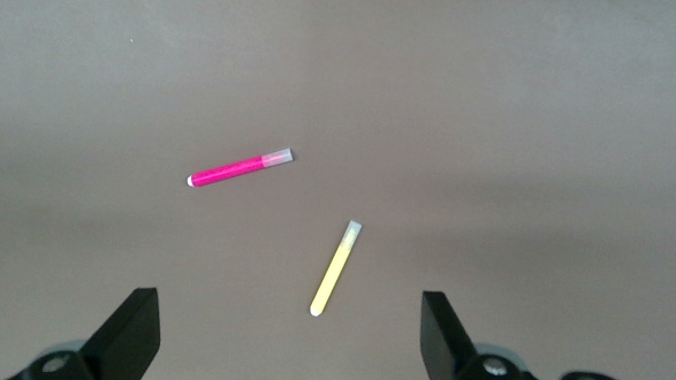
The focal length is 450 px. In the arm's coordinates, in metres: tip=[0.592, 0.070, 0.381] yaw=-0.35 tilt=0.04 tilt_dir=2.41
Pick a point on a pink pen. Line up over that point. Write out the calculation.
Pink pen: at (204, 177)
Going straight down, the gripper lands at: (324, 155)
Error right in the picture ≈ -0.149 m
Error up in the picture ≈ -0.027 m
Picture right, in the arm's axes = (cos(yaw), sin(yaw)) = (cos(-0.35), sin(-0.35)) = (0.939, -0.343)
Picture up, in the arm's axes = (-sin(yaw), cos(yaw)) = (0.343, 0.939)
Move = error right × picture right + error up × picture up = -0.149 × (0.939, -0.343) + (-0.027) × (0.343, 0.939) = (-0.149, 0.026) m
Target = tip + move = (0.592, 0.070) + (-0.149, 0.026) = (0.443, 0.096) m
Length of the move = √((-0.149)² + 0.026²) = 0.151 m
Lined up already (within 0.02 m)? 0.151 ≥ 0.02, so no
